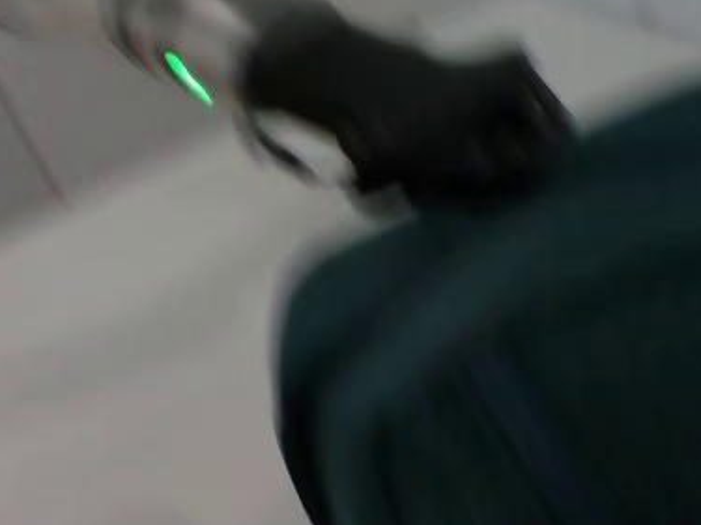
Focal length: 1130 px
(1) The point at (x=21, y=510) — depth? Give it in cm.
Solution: roughly 56.7 centimetres
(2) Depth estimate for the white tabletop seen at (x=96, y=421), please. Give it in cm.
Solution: roughly 60.6 centimetres
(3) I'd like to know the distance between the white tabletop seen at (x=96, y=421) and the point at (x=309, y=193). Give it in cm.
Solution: roughly 21.3 centimetres
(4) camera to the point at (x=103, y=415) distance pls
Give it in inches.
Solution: roughly 23.9 inches
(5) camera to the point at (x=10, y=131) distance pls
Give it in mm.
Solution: roughly 1338 millimetres
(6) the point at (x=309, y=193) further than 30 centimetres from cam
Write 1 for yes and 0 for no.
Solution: 1
